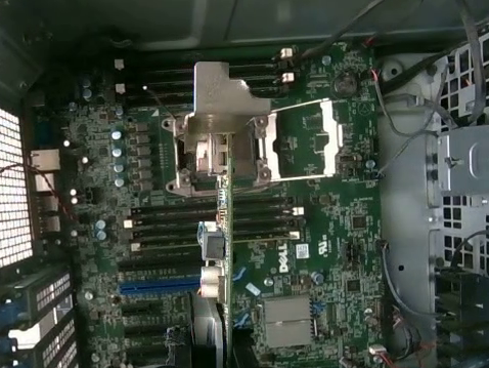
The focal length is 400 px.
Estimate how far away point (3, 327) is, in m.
0.25
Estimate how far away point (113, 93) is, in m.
0.35
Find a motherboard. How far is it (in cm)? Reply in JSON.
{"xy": [137, 188], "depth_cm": 36.0}
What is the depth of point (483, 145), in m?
0.29
